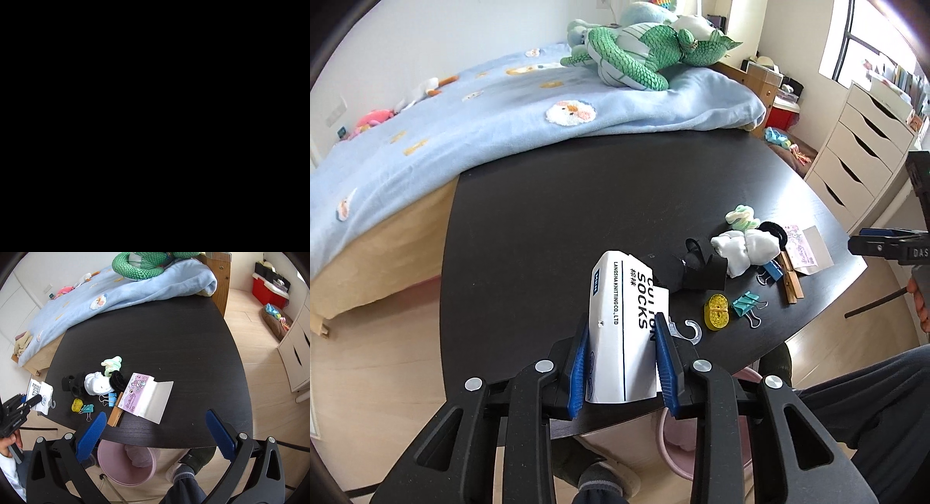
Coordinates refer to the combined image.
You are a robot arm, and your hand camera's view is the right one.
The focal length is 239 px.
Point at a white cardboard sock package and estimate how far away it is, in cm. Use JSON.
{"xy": [625, 329], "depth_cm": 9.7}
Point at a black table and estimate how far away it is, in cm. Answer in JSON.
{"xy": [549, 217], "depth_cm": 25.7}
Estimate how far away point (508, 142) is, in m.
0.312
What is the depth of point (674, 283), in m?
0.190
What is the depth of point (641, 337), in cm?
10.2
